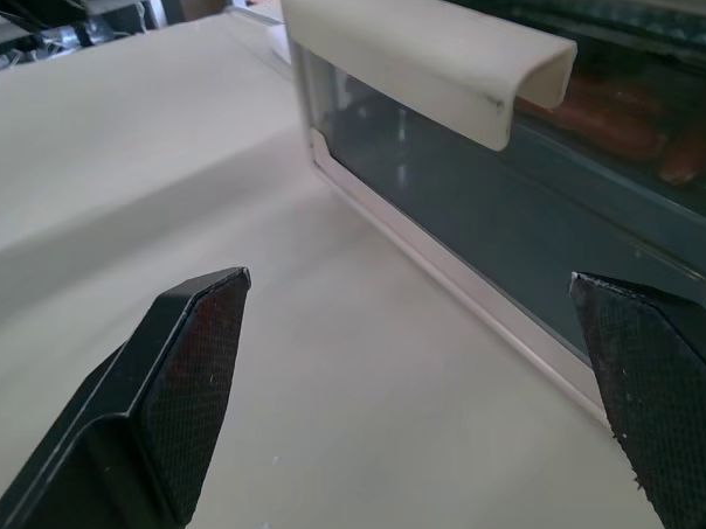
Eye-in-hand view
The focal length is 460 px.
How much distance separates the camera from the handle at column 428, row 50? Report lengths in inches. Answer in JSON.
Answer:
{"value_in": 5.8}
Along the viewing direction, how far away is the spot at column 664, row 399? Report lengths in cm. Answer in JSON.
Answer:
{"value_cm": 7.0}
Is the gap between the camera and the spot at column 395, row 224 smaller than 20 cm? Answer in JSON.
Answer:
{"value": false}
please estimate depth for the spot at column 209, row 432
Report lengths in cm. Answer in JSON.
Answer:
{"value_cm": 7.6}
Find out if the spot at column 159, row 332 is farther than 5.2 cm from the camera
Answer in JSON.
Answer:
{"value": true}
